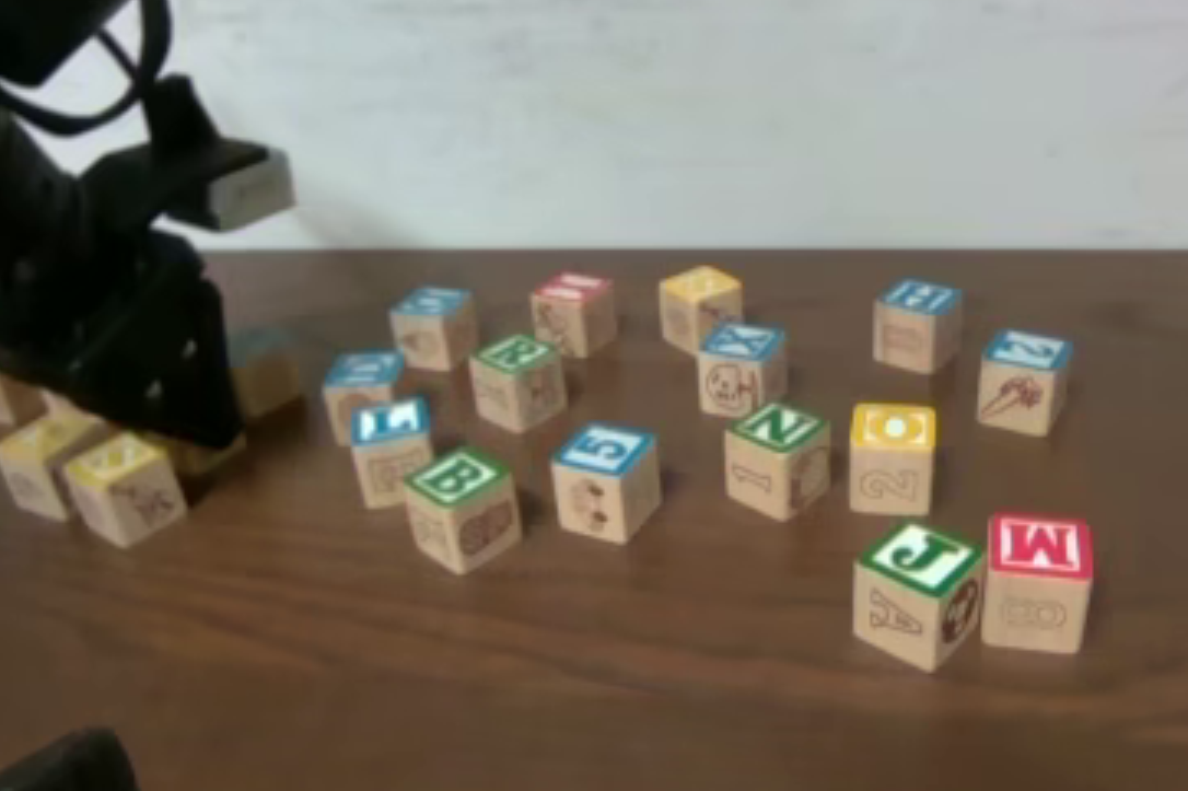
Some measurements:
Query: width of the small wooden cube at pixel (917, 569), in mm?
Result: 42 millimetres or so.
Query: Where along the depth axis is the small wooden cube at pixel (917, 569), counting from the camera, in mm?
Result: The depth is 324 millimetres.
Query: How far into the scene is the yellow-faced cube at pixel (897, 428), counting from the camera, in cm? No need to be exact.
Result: Somewhere near 39 centimetres.
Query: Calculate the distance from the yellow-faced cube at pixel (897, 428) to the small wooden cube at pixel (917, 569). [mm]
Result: About 81 millimetres apart.
